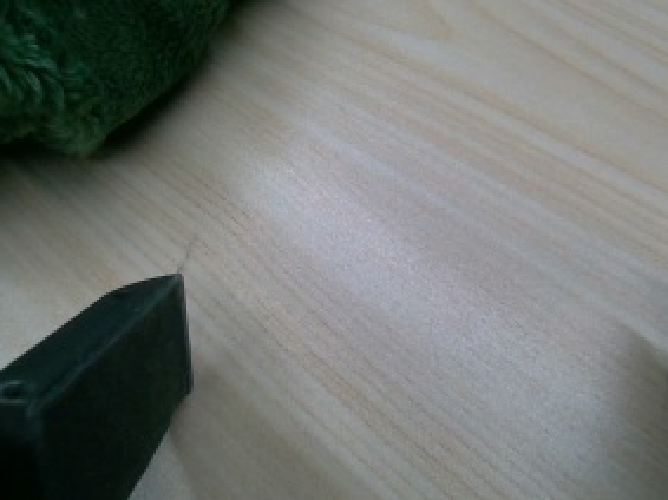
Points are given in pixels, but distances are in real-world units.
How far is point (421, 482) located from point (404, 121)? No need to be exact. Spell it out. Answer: Eight centimetres.
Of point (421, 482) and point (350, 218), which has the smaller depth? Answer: Point (421, 482).
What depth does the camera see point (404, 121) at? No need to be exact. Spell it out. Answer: Thirteen centimetres.
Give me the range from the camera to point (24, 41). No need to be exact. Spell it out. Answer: Ten centimetres.
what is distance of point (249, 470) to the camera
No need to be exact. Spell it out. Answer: Nine centimetres.
